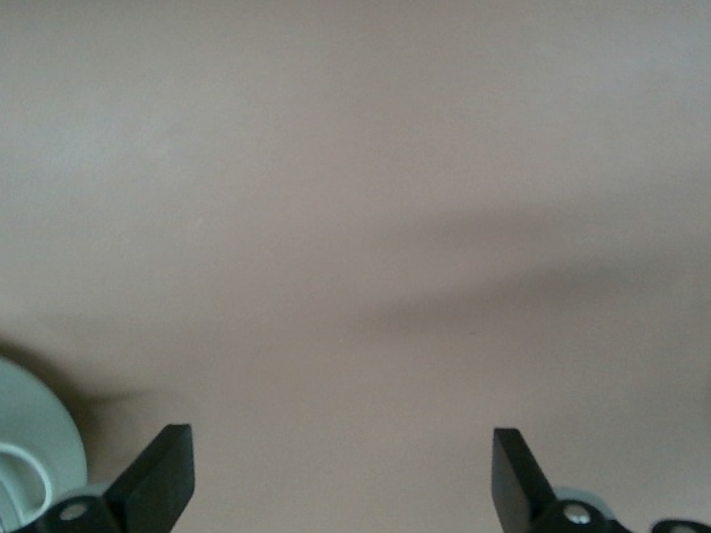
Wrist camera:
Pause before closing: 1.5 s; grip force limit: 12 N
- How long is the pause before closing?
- The pause before closing is 1.5 s.
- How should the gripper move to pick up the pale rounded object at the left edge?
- Move left, then grip it gently.
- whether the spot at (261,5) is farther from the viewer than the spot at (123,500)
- yes
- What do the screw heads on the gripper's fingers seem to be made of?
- Shiny metal.
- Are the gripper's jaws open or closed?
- The jaws are open, with a wide gap between them.
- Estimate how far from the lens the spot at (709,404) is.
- approx. 52.9 centimetres
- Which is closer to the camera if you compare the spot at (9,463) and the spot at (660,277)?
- the spot at (9,463)
